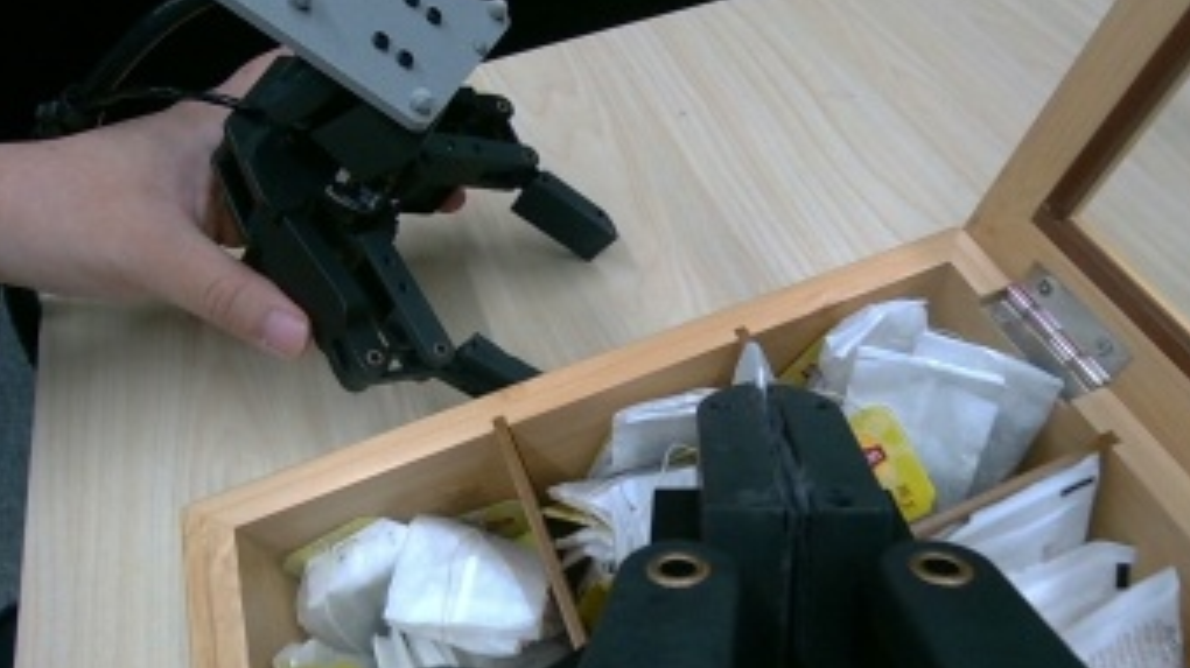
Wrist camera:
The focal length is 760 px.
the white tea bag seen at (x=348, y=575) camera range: 196 millimeters
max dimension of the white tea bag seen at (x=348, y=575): 30 millimeters
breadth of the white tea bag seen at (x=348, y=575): 21 millimeters
